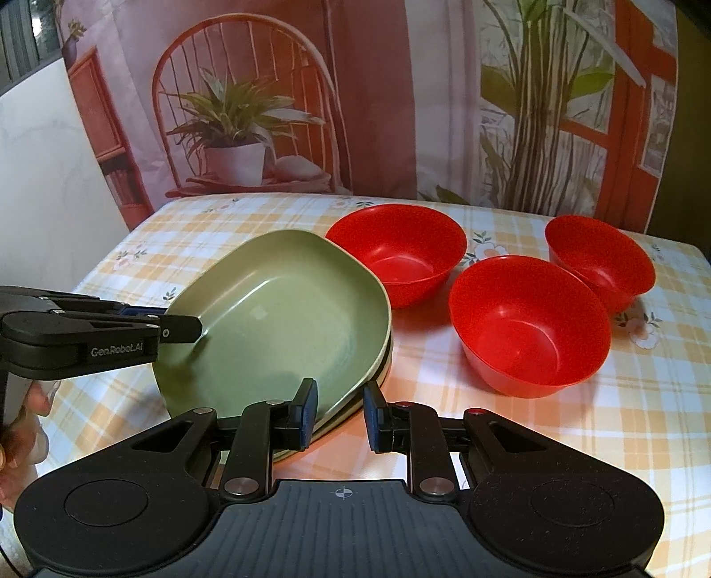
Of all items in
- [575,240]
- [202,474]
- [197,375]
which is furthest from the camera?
[575,240]

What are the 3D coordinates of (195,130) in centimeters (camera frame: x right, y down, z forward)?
(-29.2, -35.9, 54.6)

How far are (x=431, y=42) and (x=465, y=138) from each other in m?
0.152

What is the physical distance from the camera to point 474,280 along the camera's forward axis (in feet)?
0.770

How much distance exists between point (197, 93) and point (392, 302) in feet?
1.813

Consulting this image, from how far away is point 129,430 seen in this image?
0.743 ft

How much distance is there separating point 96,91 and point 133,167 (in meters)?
0.248

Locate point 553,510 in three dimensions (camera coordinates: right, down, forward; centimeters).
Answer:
(3.8, 3.6, 4.3)

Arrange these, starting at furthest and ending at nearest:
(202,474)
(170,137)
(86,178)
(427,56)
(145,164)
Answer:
(86,178)
(145,164)
(170,137)
(427,56)
(202,474)

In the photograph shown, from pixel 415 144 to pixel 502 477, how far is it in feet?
1.623

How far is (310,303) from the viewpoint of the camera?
8.13 inches

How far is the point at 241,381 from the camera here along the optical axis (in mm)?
190

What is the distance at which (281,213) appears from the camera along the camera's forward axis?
0.441 m

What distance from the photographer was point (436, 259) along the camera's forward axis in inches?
11.63

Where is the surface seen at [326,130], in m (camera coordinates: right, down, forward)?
(-0.025, -0.292, 0.483)

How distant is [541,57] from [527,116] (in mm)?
94

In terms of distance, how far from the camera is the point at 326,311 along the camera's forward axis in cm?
20.0

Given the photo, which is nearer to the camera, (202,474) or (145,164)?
(202,474)

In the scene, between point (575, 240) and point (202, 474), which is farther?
point (575, 240)

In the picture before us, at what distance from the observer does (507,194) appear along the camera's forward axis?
0.446m

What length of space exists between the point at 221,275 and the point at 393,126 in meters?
0.374

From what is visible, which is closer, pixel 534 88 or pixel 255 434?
pixel 255 434

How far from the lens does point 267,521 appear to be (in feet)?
0.155
